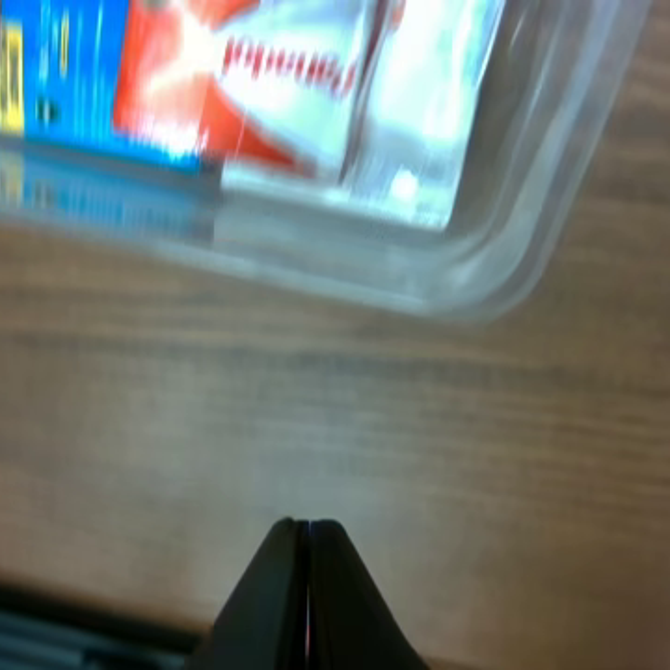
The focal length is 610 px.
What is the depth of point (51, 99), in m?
0.209
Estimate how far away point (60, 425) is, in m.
0.307
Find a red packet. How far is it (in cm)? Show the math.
Position in the image: (242, 67)
Endpoints: (123, 53), (360, 90)
Apparent span = sqrt((360 - 123)^2 + (90 - 53)^2) = 240 px
Actual span ≈ 6.6 cm
Depth = focal length * actual span / apparent span = 610 * 6.6 / 240 = 16.8 cm
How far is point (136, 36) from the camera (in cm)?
16.4
